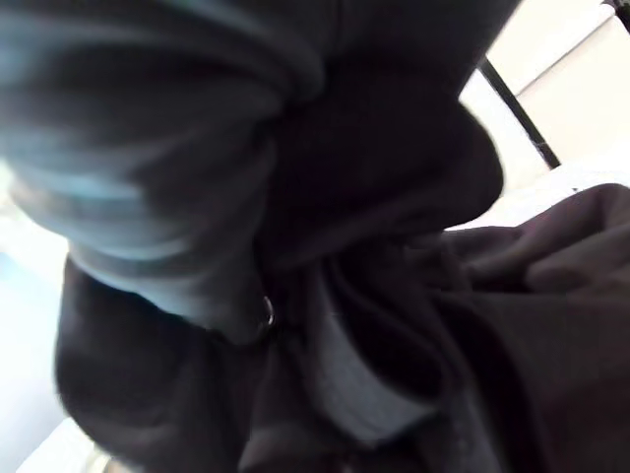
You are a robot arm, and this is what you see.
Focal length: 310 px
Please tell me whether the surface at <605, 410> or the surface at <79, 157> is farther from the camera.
The surface at <605, 410>
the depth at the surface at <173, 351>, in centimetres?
9.2 centimeters
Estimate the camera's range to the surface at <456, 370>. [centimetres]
7.4 centimeters
